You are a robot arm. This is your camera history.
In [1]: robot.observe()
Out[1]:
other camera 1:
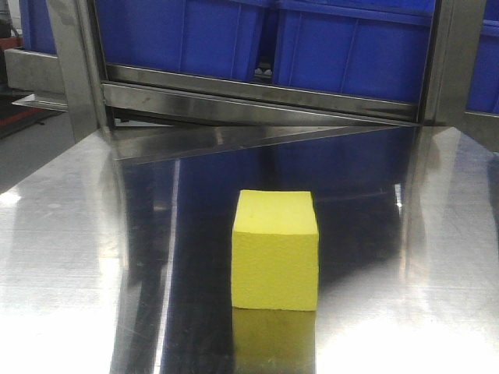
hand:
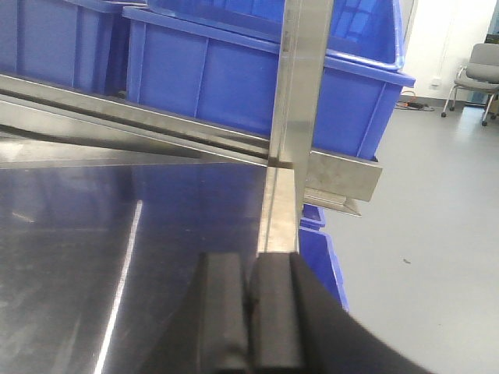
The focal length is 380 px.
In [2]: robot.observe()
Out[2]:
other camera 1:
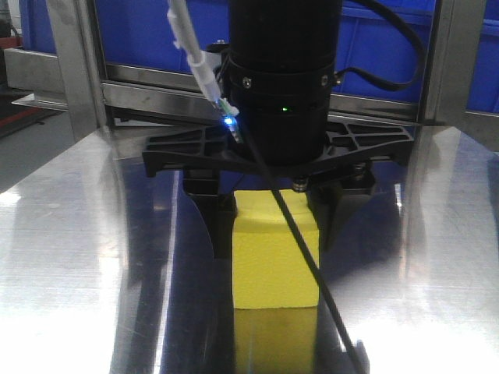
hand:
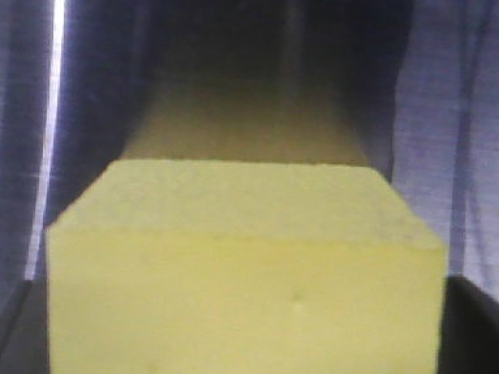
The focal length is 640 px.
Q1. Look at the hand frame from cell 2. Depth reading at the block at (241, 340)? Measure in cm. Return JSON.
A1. {"value_cm": 7.6}

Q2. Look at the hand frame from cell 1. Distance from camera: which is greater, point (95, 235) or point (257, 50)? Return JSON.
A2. {"value": "point (257, 50)"}

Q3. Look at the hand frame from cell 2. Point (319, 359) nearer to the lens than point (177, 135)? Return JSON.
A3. {"value": true}

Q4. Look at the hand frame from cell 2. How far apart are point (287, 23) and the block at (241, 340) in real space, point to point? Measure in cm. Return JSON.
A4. {"value_cm": 6.8}

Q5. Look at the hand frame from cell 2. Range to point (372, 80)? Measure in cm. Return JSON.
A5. {"value_cm": 12.6}

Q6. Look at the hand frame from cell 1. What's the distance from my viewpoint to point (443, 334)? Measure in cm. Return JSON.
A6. {"value_cm": 138.6}

